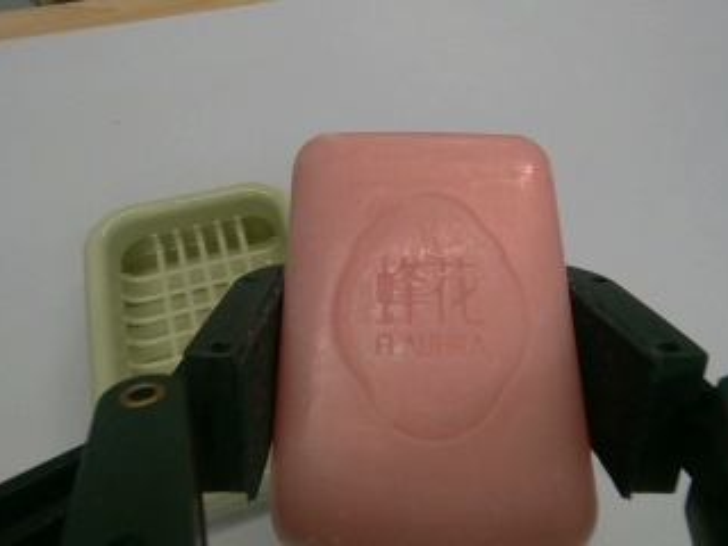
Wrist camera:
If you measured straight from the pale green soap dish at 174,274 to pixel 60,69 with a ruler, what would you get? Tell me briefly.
Approximately 17.5 centimetres.
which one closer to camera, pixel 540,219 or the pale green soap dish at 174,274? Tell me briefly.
Pixel 540,219 is nearer the lens.
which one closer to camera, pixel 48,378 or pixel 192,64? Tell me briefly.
Pixel 48,378, I think.
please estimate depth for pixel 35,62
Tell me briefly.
I'd say 29.2 centimetres.
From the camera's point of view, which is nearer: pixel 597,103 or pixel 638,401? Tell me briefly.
That's pixel 638,401.
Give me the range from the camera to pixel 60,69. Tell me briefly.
Roughly 29.0 centimetres from the viewpoint.
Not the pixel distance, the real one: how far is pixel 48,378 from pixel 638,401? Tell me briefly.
Somewhere around 21.0 centimetres.
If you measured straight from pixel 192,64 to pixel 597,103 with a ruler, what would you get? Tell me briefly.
Close to 25.4 centimetres.
